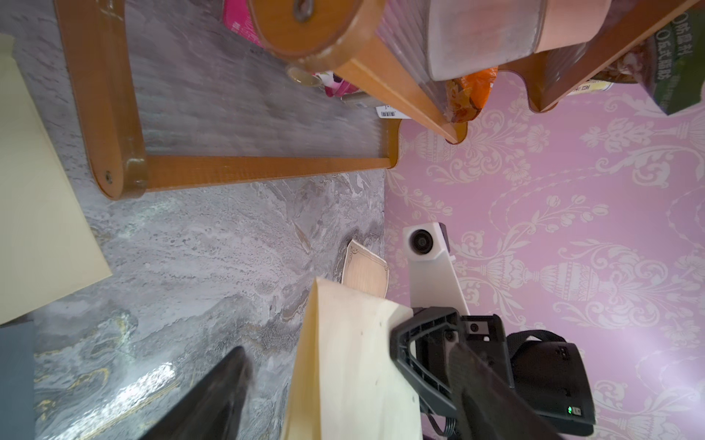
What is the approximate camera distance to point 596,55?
21.7 centimetres

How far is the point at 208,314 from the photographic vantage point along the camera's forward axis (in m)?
0.211

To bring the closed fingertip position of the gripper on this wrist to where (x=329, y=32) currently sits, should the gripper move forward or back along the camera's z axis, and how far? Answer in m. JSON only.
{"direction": "back", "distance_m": 0.032}

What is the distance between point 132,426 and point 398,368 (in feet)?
0.605

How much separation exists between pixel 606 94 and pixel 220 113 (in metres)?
0.638

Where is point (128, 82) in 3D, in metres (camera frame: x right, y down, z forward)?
(-0.110, -0.062, 0.123)

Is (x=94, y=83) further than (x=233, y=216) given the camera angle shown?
No

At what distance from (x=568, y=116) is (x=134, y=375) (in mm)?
706

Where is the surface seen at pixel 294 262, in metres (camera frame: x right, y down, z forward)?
(-0.069, 0.055, 0.310)

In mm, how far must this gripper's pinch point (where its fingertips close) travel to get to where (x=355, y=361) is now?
30

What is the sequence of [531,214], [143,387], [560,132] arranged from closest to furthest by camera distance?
[143,387] < [560,132] < [531,214]

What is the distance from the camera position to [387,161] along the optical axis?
1.729 feet

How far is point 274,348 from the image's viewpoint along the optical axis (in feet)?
0.940

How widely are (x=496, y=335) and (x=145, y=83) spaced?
0.296 meters

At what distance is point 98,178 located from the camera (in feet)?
0.460

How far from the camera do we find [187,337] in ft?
0.645

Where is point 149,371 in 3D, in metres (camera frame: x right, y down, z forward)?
(-0.142, 0.103, 0.174)

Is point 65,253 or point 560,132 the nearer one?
point 65,253

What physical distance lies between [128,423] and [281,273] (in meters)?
0.156

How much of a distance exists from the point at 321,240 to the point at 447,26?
26.9cm

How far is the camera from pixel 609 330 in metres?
0.506

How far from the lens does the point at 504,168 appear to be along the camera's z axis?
0.539 m

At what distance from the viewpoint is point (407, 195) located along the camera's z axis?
0.645m

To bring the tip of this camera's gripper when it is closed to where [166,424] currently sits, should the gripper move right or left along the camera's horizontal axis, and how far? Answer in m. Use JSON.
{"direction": "left", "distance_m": 0.045}

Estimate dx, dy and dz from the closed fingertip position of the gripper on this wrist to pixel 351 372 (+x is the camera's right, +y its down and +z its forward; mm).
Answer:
(1, 19, 22)

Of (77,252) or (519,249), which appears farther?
(519,249)

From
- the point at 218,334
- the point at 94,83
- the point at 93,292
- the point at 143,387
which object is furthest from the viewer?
the point at 218,334
